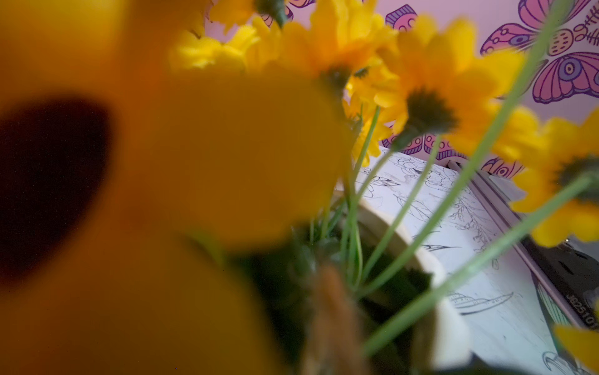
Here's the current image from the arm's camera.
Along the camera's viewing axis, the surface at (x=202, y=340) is 0.043 meters out.
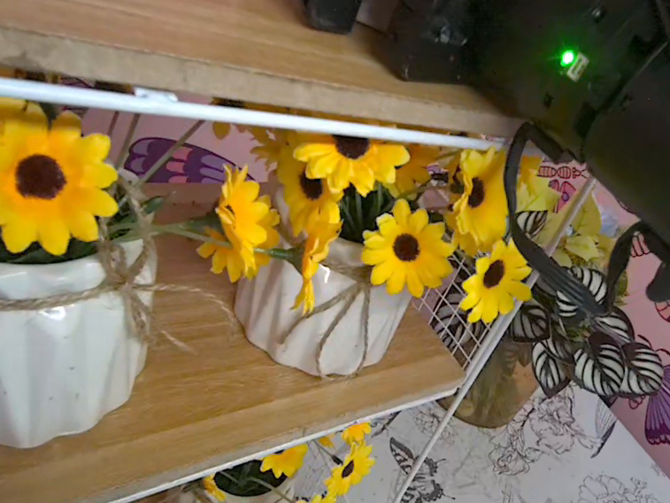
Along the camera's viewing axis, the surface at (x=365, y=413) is 0.308 meters out.
